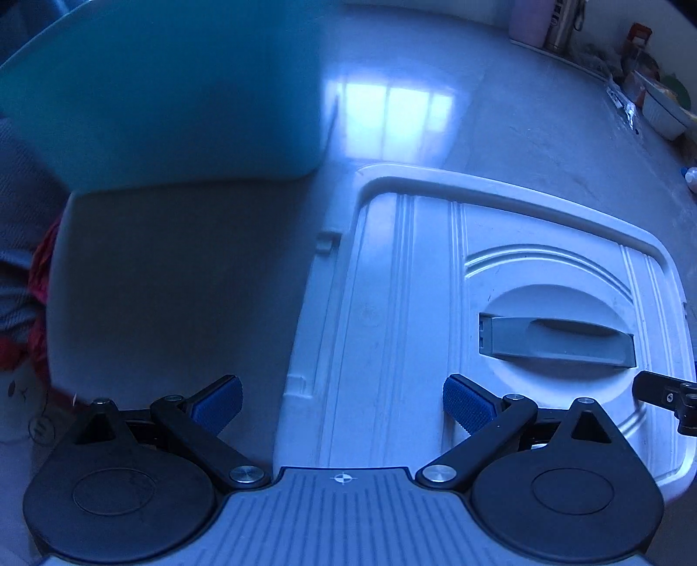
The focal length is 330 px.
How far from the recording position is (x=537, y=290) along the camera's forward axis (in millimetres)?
157

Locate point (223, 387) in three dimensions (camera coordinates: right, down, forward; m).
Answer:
(-0.046, 0.031, 0.113)

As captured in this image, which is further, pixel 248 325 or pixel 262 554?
pixel 248 325

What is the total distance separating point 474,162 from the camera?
23.6cm

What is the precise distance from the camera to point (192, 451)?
66mm

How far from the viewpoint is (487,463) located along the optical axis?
0.07 m

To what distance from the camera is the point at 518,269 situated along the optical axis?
163 millimetres

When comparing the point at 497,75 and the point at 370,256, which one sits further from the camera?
the point at 497,75

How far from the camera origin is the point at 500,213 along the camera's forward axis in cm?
17.8

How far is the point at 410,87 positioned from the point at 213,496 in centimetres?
35.7

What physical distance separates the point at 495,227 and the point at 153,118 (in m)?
0.22

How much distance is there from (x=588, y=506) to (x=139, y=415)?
0.12 m

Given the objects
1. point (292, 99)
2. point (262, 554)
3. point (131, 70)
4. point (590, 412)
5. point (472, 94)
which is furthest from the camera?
point (472, 94)

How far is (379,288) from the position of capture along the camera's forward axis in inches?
6.24

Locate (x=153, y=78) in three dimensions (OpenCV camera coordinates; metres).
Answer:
(-0.109, -0.127, 0.128)

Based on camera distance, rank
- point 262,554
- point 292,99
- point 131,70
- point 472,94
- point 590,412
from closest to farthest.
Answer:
point 262,554 → point 590,412 → point 131,70 → point 292,99 → point 472,94

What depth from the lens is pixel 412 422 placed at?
129 millimetres

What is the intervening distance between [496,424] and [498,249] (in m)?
0.12

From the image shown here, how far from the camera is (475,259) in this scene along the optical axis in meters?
0.17

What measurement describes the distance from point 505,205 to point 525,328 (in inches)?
3.12

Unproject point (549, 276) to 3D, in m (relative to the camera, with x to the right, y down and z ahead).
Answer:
(0.115, -0.015, 0.161)

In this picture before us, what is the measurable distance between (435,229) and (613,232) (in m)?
0.14

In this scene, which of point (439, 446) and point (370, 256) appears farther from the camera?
point (370, 256)
